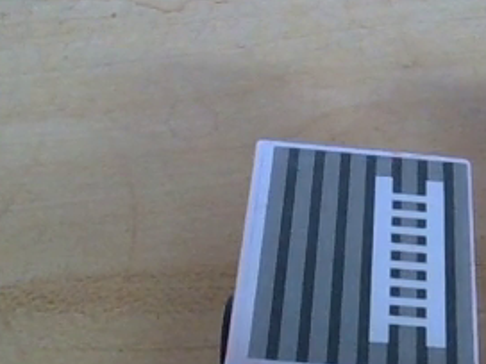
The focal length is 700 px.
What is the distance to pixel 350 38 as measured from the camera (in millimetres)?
142

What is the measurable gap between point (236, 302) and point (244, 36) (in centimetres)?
8.1

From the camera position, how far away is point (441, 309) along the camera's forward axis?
72 millimetres

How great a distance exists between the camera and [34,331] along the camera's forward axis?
0.112 metres

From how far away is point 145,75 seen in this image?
0.457 feet

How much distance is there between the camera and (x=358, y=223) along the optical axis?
7.9 cm

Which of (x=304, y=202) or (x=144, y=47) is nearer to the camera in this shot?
(x=304, y=202)

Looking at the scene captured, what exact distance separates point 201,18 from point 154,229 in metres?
0.050

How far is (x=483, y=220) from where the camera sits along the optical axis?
0.118m

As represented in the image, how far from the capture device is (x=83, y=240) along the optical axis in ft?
0.394

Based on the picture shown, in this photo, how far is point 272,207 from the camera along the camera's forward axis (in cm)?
8.1

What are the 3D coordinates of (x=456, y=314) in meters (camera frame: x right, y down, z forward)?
(0.023, 0.014, 0.072)

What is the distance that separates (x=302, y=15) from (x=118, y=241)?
0.202ft

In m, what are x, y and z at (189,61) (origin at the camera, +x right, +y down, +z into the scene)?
(-0.010, -0.023, 0.141)

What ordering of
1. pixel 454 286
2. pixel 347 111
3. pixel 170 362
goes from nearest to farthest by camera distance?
pixel 454 286, pixel 170 362, pixel 347 111

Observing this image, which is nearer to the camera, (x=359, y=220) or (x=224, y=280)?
(x=359, y=220)

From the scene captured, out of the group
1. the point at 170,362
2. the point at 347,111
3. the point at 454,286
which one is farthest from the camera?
the point at 347,111

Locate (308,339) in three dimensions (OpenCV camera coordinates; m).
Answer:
(0.007, 0.016, 0.072)

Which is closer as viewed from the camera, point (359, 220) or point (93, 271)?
point (359, 220)

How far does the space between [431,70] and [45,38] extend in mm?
77

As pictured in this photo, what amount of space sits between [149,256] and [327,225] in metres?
0.047

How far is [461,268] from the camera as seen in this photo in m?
0.074
